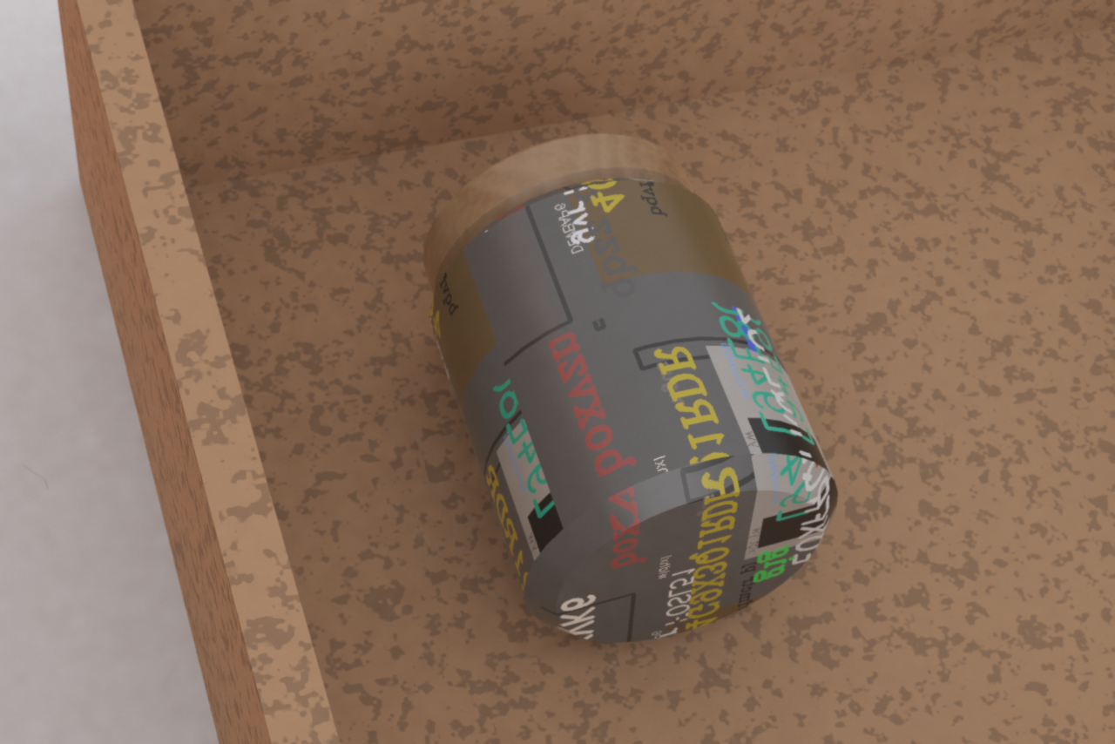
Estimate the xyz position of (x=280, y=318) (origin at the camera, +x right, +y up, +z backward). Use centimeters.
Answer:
(-7.5, 1.5, -59.5)

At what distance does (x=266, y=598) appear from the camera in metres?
0.41

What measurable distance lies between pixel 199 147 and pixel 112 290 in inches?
2.13

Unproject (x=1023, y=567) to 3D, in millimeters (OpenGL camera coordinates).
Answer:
(123, -51, -574)

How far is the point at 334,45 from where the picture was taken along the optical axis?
587 mm

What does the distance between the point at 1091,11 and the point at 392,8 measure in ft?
0.77

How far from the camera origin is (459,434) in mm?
579

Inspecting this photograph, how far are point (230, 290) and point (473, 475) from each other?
0.288 ft

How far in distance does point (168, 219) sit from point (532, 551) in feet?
0.37

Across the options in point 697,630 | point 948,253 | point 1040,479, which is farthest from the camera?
point 948,253

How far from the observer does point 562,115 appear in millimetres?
642

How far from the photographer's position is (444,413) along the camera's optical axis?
0.58 m

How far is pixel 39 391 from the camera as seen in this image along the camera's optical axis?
577 mm

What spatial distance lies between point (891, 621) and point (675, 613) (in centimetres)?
6.2

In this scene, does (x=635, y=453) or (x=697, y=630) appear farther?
(x=697, y=630)

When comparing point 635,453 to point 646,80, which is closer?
point 635,453

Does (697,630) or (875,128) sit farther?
(875,128)

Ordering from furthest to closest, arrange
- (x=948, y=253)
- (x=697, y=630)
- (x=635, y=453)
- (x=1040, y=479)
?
(x=948, y=253) → (x=1040, y=479) → (x=697, y=630) → (x=635, y=453)

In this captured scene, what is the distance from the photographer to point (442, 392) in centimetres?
58.6

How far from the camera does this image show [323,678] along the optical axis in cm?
53.5

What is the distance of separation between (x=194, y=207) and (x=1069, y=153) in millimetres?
261

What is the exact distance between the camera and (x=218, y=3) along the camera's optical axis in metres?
0.56

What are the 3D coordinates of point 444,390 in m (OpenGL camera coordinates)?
(-0.030, -0.005, -0.587)
